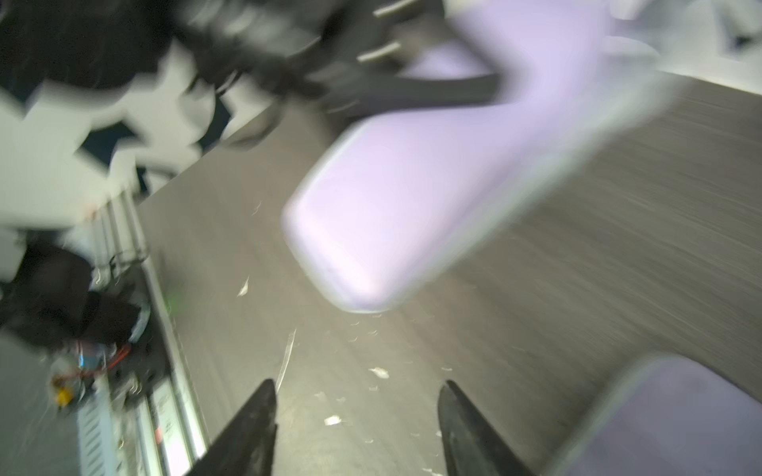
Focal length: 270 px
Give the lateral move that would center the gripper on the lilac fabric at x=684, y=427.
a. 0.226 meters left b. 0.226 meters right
b

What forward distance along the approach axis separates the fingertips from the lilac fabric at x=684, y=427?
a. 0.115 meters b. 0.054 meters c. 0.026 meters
b

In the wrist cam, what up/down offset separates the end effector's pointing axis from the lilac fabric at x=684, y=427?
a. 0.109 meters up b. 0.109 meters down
b

